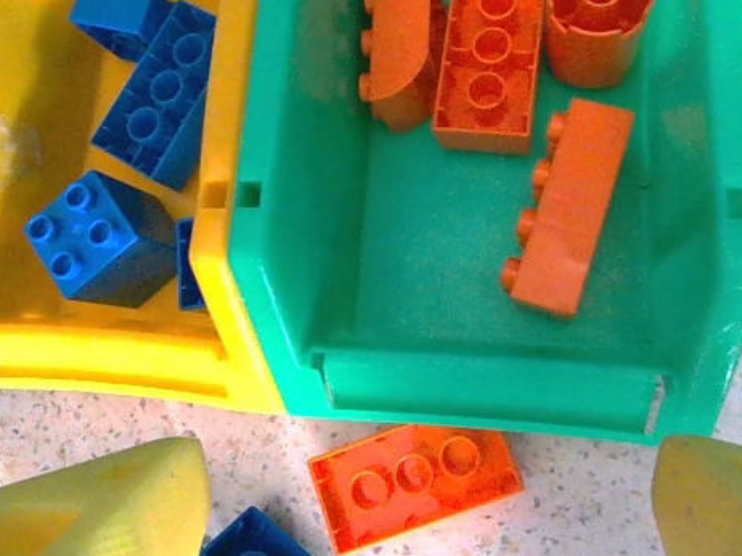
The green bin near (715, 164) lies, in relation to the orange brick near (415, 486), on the right side of it in the image.
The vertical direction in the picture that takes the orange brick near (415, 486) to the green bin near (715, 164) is up.
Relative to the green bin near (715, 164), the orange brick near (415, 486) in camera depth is farther.
